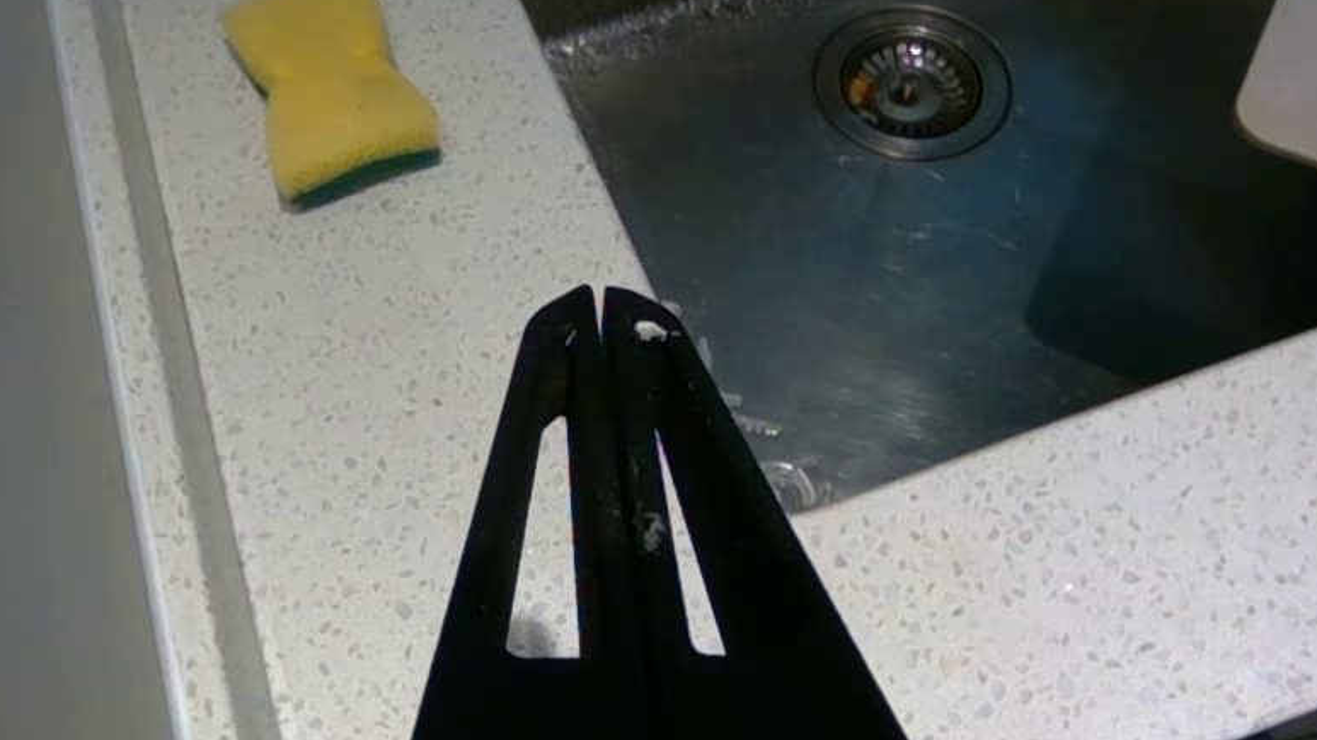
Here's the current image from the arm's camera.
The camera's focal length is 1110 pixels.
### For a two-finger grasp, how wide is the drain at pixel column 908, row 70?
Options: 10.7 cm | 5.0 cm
10.7 cm

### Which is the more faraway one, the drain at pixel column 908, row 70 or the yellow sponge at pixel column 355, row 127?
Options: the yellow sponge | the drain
the drain

